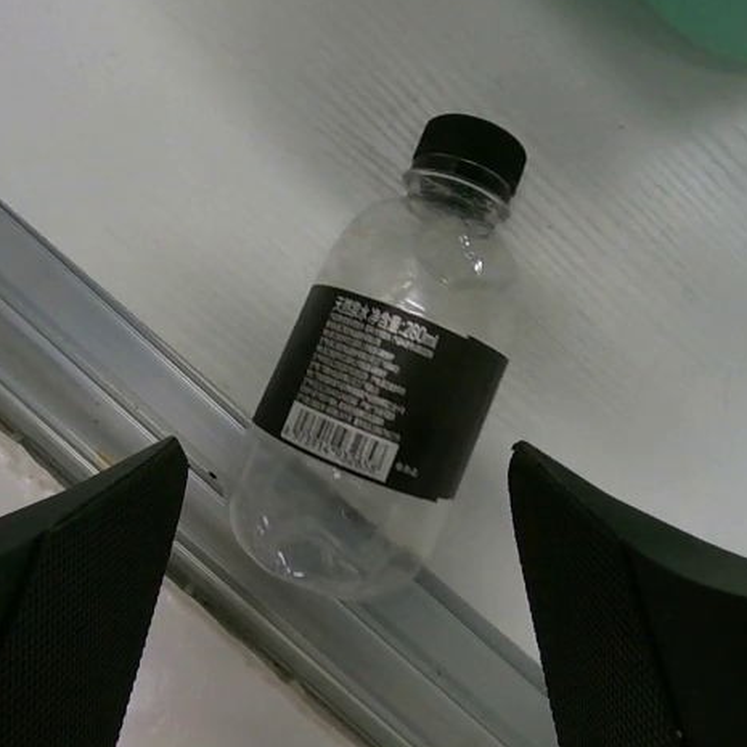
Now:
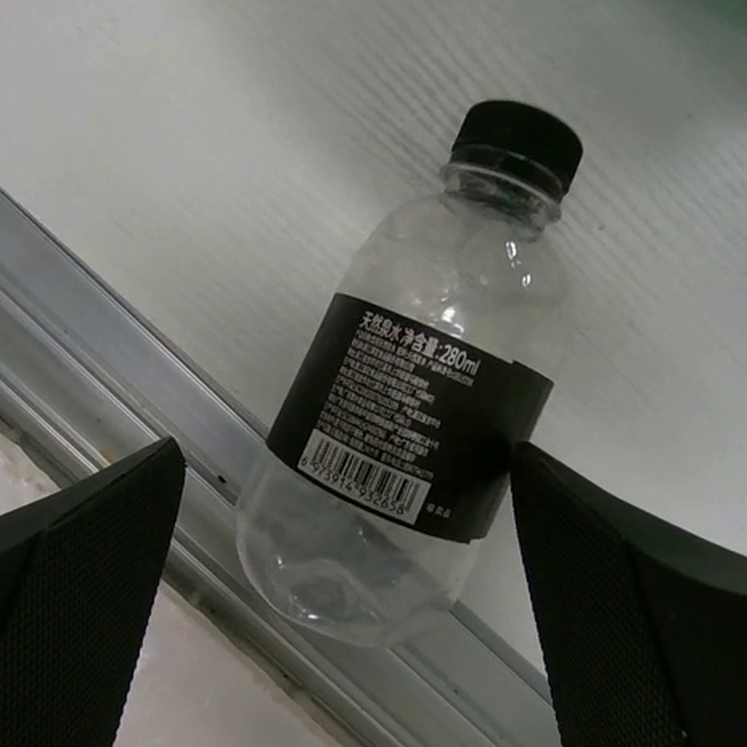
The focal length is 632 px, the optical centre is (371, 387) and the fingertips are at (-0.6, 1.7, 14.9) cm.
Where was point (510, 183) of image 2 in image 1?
[463, 186]
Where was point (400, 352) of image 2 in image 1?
[368, 329]
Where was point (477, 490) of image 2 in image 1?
[442, 452]
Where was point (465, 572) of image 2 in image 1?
[434, 531]
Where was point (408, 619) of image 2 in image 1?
[384, 573]
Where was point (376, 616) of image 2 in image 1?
[355, 569]
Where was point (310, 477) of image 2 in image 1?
[292, 443]
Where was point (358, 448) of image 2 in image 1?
[333, 415]
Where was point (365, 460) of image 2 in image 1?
[340, 425]
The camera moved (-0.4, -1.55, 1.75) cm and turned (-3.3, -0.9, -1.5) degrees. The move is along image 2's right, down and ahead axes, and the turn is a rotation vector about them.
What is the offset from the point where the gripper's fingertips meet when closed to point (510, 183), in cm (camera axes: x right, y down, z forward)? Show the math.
In image 1: (463, 186)
Lens distortion: small
Without the rotation = (463, 186) rotated by (3.3, 0.9, 1.5) degrees = (481, 147)
Shift in y = 147 - 183 = -36 px
Pixels from centre = 147 - 387 = -240 px
Depth = (focal length * move down - pixels from centre * move ahead) / shift = (632 * (-1.55) - (-240) * 1.75) / (-36) = (-979.6 - (-420)) / (-36) = -559.6 / (-36) = 15.5 cm
Right of the camera = (x - centre x) * depth / focal length = (510 - 371) * 15.5 / 632 = 3.4 cm
Down from the camera = (y - centre y) * depth / focal length = (183 - 387) * 15.5 / 632 = -5.0 cm
From the fingertips = (right, down, depth) - fingertips = (3.4, -5.0, 15.5) - (-0.6, 1.7, 14.9) = (4.0, -6.7, 0.6) cm
Would closing now pinch that exact spot? no
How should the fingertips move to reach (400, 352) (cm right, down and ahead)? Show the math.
In image 1: (368, 329)
Lens distortion: small
Without the rotation = (368, 329) rotated by (3.3, 0.9, 1.5) degrees = (380, 292)
Shift in y = 292 - 352 = -60 px
Pixels from centre = 292 - 387 = -95 px
Depth = (focal length * move down - pixels from centre * move ahead) / shift = (632 * (-1.55) - (-95) * 1.75) / (-60) = (-979.6 - (-166.25)) / (-60) = -813.35 / (-60) = 13.6 cm
Right of the camera = (x - centre x) * depth / focal length = (400 - 371) * 13.6 / 632 = 0.6 cm
Down from the camera = (y - centre y) * depth / focal length = (352 - 387) * 13.6 / 632 = -0.8 cm
From the fingertips = (right, down, depth) - fingertips = (0.6, -0.8, 13.6) - (-0.6, 1.7, 14.9) = (1.2, -2.5, -1.3) cm
Would closing now pinch that exact spot? no
